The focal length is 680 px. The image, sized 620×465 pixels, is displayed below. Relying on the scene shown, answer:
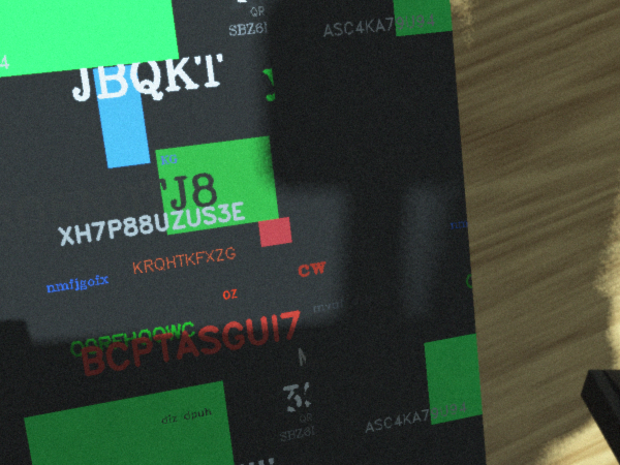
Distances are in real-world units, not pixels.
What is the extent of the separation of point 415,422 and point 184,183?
0.255ft

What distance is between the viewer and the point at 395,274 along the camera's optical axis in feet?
0.510

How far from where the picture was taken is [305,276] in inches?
5.91

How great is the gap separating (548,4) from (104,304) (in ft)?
0.461

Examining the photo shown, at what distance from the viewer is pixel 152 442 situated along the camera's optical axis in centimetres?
14.6

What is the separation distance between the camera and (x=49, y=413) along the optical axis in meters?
0.139

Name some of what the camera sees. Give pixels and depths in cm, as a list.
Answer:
- book [187, 224]: 14.2 cm

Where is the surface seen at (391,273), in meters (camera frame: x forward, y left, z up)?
(0.155, -0.018, -0.009)

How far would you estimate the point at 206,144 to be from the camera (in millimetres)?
141

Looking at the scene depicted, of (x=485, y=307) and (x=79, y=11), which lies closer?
(x=79, y=11)

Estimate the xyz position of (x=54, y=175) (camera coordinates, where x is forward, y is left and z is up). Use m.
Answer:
(0.134, 0.052, 0.012)

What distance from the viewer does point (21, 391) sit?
5.41 inches

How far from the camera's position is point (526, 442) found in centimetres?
20.4

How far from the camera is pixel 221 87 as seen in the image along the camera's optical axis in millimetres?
140

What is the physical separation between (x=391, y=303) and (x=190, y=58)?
0.229 ft

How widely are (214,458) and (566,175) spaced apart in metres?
0.124
